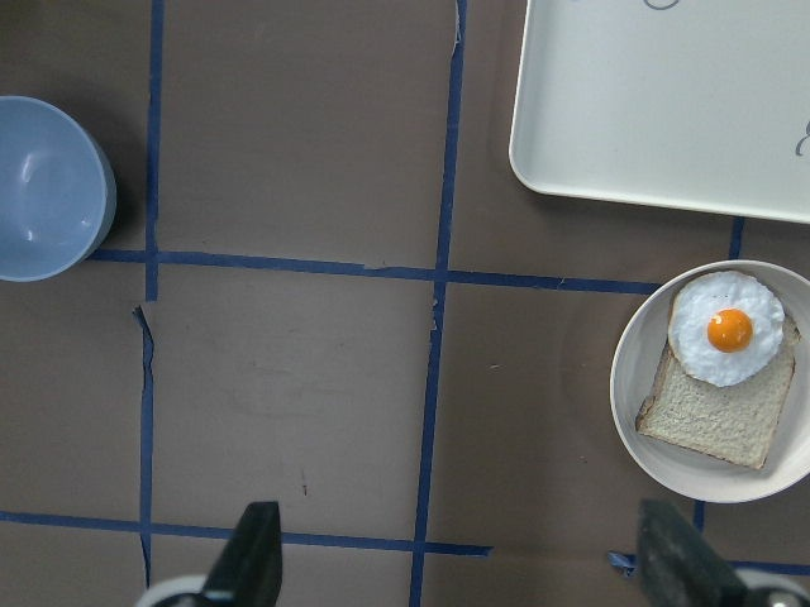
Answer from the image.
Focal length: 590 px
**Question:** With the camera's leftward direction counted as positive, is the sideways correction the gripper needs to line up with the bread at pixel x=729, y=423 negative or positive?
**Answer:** negative

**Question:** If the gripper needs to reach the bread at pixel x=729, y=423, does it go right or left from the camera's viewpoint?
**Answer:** right

